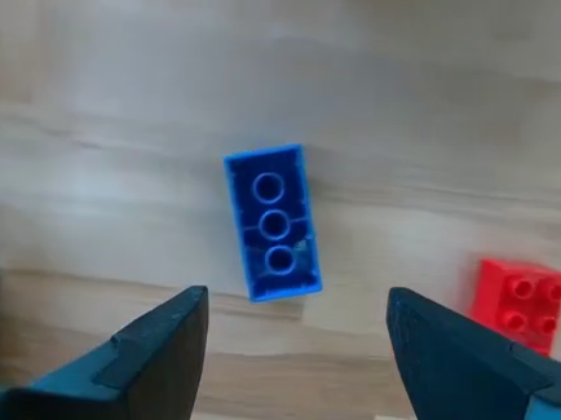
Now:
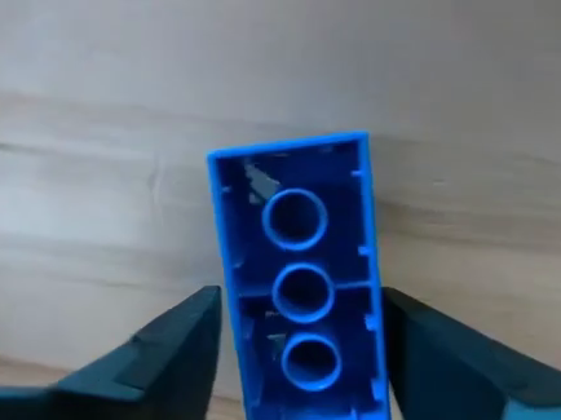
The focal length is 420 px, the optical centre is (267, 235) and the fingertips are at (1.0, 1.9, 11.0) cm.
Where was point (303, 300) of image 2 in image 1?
[275, 228]
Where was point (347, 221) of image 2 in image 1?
[294, 187]
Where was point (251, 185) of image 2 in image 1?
[246, 172]
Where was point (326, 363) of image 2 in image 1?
[287, 260]
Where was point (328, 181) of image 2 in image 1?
[284, 168]
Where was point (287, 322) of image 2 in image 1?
[267, 241]
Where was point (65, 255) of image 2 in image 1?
[131, 210]
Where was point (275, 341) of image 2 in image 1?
[261, 252]
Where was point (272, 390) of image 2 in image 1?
[261, 278]
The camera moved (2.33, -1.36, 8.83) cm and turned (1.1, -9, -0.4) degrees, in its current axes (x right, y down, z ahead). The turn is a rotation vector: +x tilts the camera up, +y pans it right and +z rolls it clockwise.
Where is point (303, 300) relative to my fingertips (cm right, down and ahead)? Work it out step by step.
Same point in image 1: (275, 228)
Lens distortion: small
Corrected for the turn = (275, 228) rotated by (-1.1, 9, 0.4) degrees = (342, 236)
Parallax in y = 236 − 300 = -64 px
Pixels from centre = 236 − 235 = 1 px
Depth = (focal length × move down − pixels from centre × move ahead) ÷ parallax = (420 × (-1.36) − 1 × 8.83) ÷ (-64) = (-571.2 − 8.83) ÷ (-64) = -580.03 ÷ (-64) = 9.1 cm
Right of the camera = (x − centre x) × depth ÷ focal length = (303 − 267) × 9.1 ÷ 420 = 0.8 cm
Down from the camera = (y − centre y) × depth ÷ focal length = (300 − 235) × 9.1 ÷ 420 = 1.4 cm
From the fingertips = (right, down, depth) − fingertips = (0.8, 1.4, 9.1) − (1.0, 1.9, 11.0) = (-0.2, -0.5, -1.9) cm
Would the fingertips close on that exact spot? maybe
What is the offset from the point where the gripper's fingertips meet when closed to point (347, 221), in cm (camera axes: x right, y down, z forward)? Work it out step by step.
Same point in image 1: (294, 187)
Lens distortion: small
Corrected for the turn = (294, 187) rotated by (-1.1, 9, 0.4) degrees = (362, 195)
Parallax in y = 195 − 221 = -26 px
Pixels from centre = 195 − 235 = -40 px
Depth = (focal length × move down − pixels from centre × move ahead) ÷ parallax = (420 × (-1.36) − (-40) × 8.83) ÷ (-26) = (-571.2 − (-353.2)) ÷ (-26) = -218 ÷ (-26) = 8.4 cm
Right of the camera = (x − centre x) × depth ÷ focal length = (347 − 267) × 8.4 ÷ 420 = 1.6 cm
Down from the camera = (y − centre y) × depth ÷ focal length = (221 − 235) × 8.4 ÷ 420 = -0.3 cm
From the fingertips = (right, down, depth) − fingertips = (1.6, -0.3, 8.4) − (1.0, 1.9, 11.0) = (0.6, -2.2, -2.6) cm
Would the fingertips close on that exact spot? no
